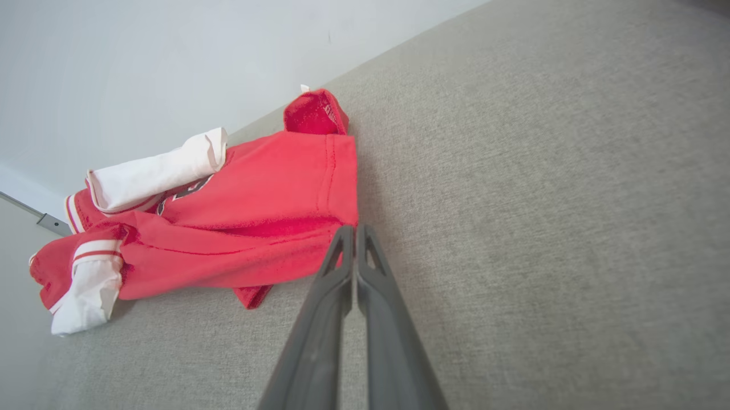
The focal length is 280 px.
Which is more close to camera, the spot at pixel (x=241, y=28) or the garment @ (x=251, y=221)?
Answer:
The garment @ (x=251, y=221)
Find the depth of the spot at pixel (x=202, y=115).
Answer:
61.8 cm
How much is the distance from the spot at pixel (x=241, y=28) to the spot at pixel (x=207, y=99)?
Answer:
17.7 cm
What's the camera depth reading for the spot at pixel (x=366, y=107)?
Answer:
22.4 cm
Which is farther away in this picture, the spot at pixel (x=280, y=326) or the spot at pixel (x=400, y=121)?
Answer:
The spot at pixel (x=400, y=121)
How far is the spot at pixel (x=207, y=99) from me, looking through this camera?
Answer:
58.5 cm
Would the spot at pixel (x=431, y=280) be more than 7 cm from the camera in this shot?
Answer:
Yes
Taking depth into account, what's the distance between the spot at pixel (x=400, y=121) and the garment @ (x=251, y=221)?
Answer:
11.8 cm
